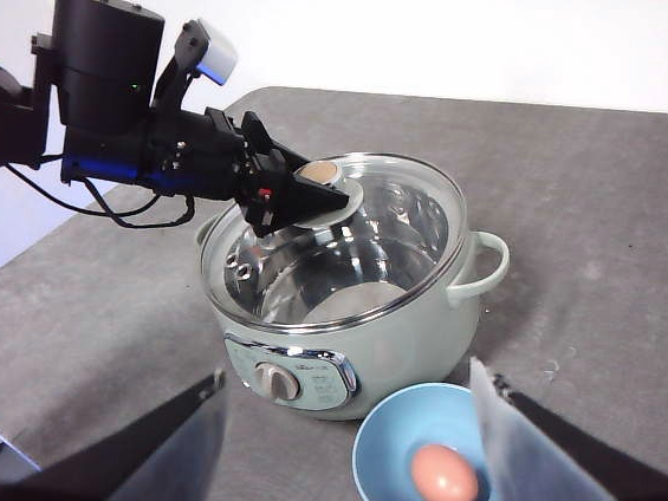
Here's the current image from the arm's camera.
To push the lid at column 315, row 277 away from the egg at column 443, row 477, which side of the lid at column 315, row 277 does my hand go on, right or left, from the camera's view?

right

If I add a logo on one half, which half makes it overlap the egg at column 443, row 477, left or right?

right

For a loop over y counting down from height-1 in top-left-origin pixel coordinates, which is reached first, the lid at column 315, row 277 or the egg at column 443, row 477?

the egg

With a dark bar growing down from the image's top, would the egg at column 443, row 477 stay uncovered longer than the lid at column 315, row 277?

yes

